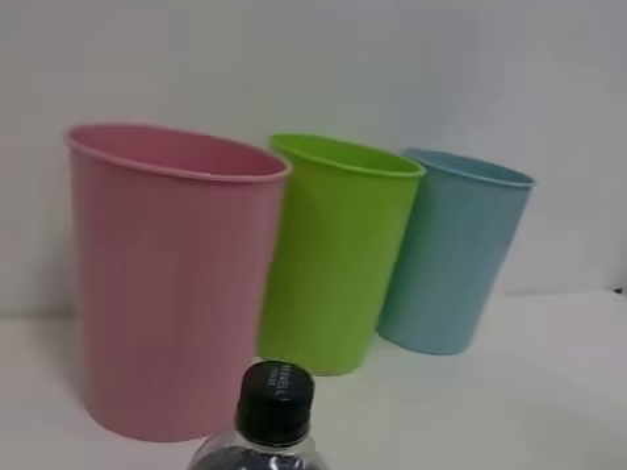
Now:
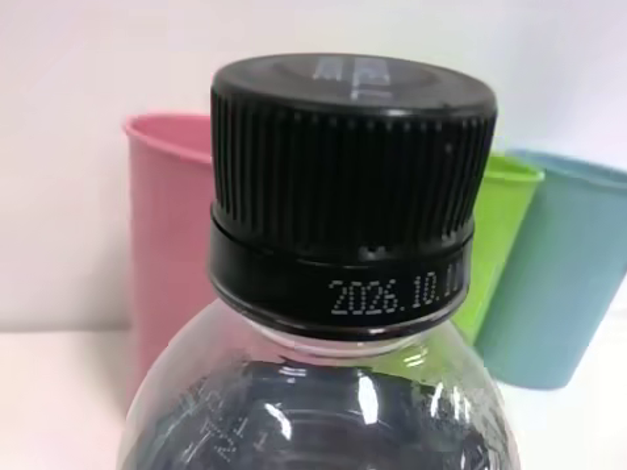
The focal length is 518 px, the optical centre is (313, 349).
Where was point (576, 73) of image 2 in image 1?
[458, 82]
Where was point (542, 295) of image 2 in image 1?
[435, 272]
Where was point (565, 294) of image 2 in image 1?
[454, 270]
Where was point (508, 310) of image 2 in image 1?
[409, 286]
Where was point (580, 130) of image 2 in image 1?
[466, 131]
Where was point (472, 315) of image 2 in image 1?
[374, 289]
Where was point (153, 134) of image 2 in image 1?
[89, 144]
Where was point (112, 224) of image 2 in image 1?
[54, 221]
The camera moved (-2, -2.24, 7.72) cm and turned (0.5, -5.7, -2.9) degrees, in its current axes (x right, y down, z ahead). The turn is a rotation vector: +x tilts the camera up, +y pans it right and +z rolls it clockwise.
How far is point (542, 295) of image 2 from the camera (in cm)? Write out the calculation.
Match in image 1: (435, 272)
Lens distortion: small
With the camera's turn undone = (435, 272) rotated by (-0.5, 5.7, 2.9) degrees = (494, 282)
Shift in x = 494 - 542 = -48 px
Pixels from centre = 494 - 313 = 181 px
Depth = (focal length * move right - pixels from centre * move ahead) / shift = (518 * (-2) - 181 * 7.72) / (-48) = (-1036 - 1397.32) / (-48) = -2433.32 / (-48) = 50.7 cm
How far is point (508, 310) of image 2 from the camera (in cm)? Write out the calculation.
Match in image 1: (409, 286)
Lens distortion: small
With the camera's turn undone = (409, 286) rotated by (-0.5, 5.7, 2.9) degrees = (466, 295)
Shift in x = 466 - 508 = -42 px
Pixels from centre = 466 - 313 = 153 px
Depth = (focal length * move right - pixels from centre * move ahead) / shift = (518 * (-2) - 153 * 7.72) / (-42) = (-1036 - 1181.16) / (-42) = -2217.16 / (-42) = 52.8 cm
